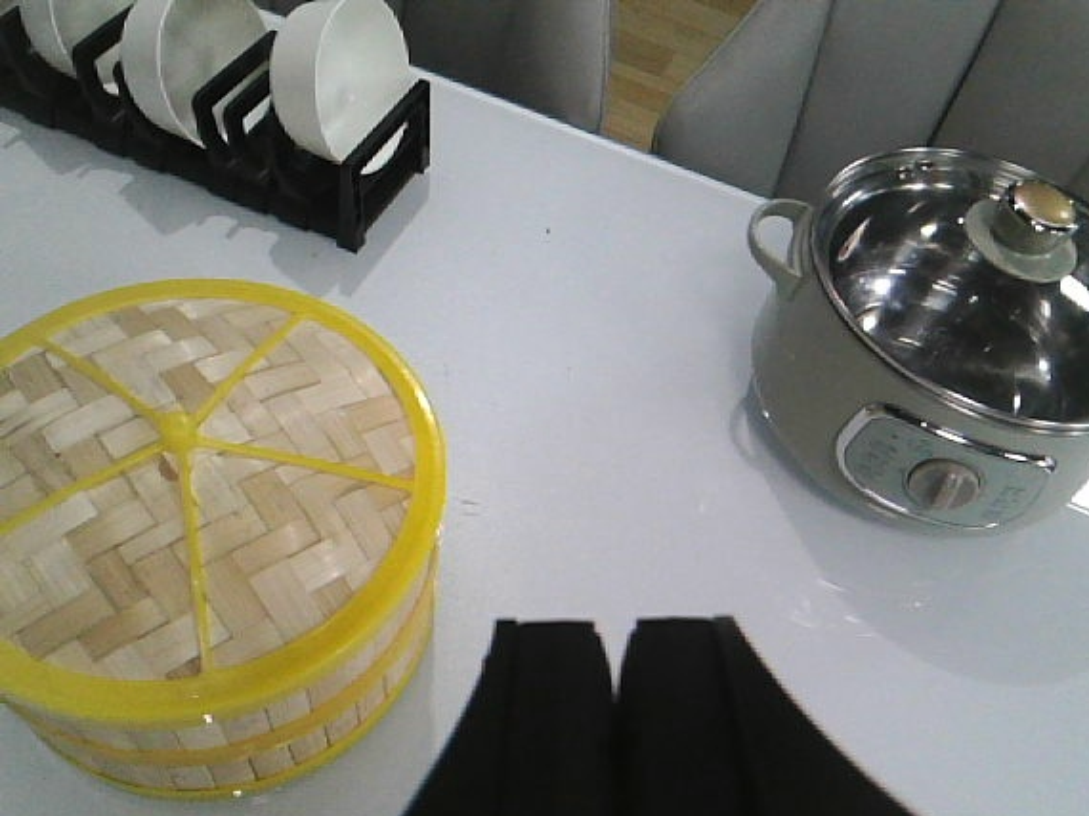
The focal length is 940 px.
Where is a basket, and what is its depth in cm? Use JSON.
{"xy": [222, 467], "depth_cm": 40.0}
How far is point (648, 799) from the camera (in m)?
0.08
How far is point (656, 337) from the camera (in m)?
0.71
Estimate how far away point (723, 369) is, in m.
0.70
